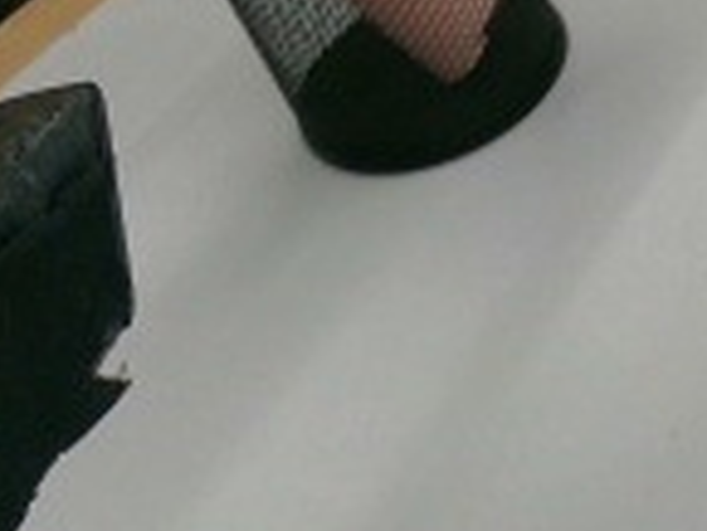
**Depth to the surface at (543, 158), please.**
around 266 mm

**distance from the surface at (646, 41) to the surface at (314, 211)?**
around 102 mm

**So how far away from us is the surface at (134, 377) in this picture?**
around 275 mm

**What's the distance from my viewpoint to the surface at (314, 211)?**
around 290 mm

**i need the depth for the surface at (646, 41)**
around 281 mm

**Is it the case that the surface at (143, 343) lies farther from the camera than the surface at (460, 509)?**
yes

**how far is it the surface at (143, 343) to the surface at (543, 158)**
around 112 mm

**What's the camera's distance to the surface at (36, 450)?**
around 87 mm

